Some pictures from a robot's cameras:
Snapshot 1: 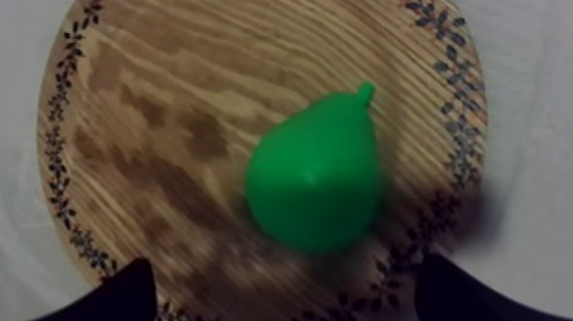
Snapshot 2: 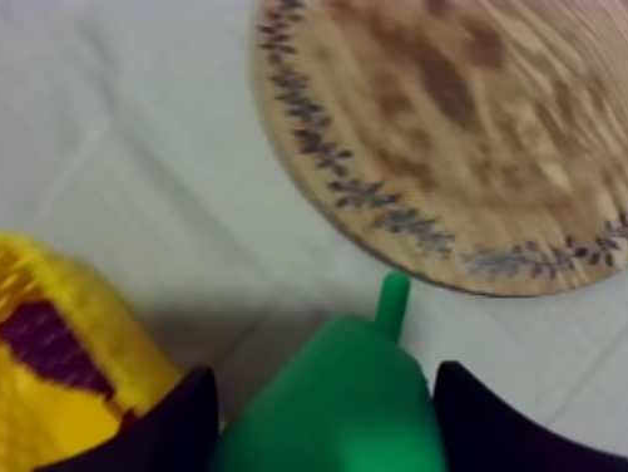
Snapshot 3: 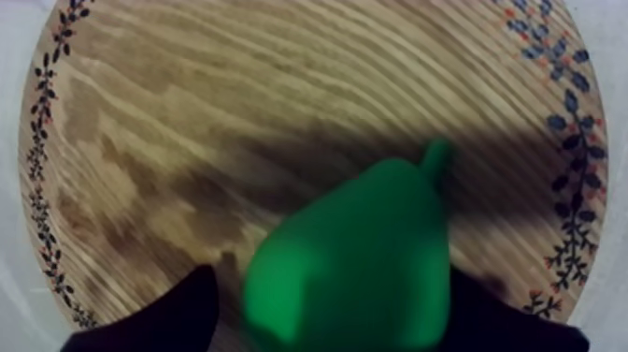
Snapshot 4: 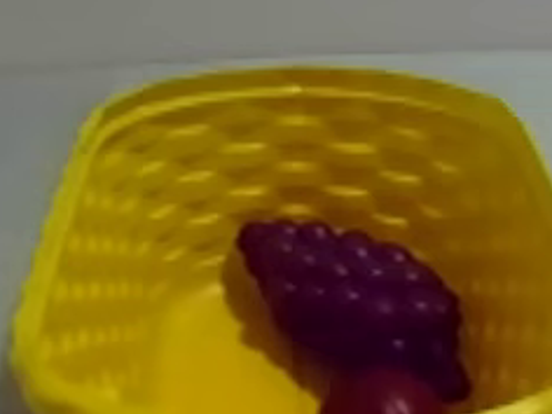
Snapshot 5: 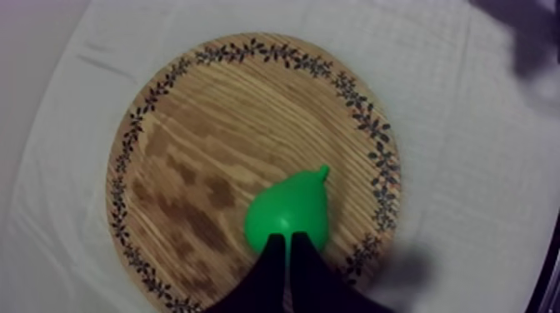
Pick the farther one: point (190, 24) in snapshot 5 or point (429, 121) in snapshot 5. point (190, 24) in snapshot 5
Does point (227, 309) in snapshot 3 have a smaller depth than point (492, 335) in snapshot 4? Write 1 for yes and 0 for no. 1
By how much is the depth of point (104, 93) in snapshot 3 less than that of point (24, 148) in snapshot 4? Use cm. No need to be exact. 41
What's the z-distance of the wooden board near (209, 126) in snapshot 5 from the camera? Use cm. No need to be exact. 35
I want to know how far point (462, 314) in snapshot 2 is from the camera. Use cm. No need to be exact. 29
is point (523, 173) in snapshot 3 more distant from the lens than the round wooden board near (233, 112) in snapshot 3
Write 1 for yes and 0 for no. 0
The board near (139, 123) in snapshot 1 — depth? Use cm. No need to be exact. 28
